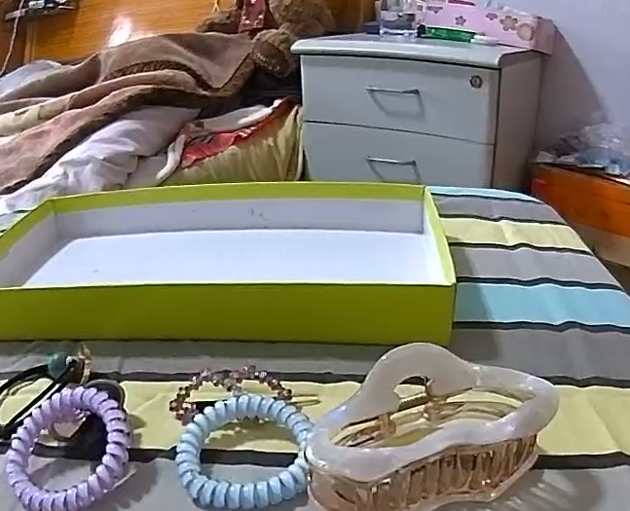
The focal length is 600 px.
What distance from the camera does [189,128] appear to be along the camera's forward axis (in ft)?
3.637

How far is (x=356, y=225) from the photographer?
412 millimetres

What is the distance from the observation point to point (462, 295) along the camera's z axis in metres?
0.331

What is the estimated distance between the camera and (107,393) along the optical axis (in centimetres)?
21.7

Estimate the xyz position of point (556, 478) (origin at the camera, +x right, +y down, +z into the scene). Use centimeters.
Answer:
(9.2, 7.9, 20.0)

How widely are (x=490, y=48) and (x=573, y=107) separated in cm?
34.9

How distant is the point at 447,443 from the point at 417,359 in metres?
0.035

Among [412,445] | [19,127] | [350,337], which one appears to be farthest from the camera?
[19,127]

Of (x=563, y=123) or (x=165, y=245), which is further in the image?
(x=563, y=123)

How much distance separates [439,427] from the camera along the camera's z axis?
188mm

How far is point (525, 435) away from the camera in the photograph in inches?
7.08

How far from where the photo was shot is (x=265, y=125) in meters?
1.192

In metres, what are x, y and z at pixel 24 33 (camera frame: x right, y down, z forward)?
(-1.105, -0.949, 2.076)

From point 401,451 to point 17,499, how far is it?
14.6cm

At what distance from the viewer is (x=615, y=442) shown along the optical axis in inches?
8.54

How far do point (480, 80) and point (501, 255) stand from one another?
703 mm

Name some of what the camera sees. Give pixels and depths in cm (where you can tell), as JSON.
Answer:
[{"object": "empty lime-green box", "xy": [212, 317], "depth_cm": 28.4}, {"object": "purple coil tie", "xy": [68, 451]}, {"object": "blue coil tie", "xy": [243, 451]}]

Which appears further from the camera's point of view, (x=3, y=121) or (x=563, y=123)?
(x=563, y=123)
